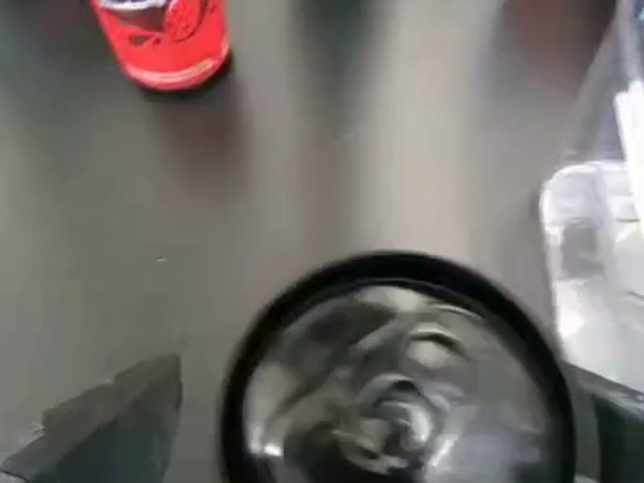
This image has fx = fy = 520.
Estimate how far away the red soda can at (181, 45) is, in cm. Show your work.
Actual size ≈ 6.3 cm
Opposite edges: (112, 45), (228, 45)
Apparent size = 228 - 112 = 116 px
Distance = focal length × actual size / apparent size = 520 × 6.3 / 116 = 28.2 cm
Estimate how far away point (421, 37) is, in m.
0.312
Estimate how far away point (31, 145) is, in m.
0.295
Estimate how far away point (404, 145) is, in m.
0.284
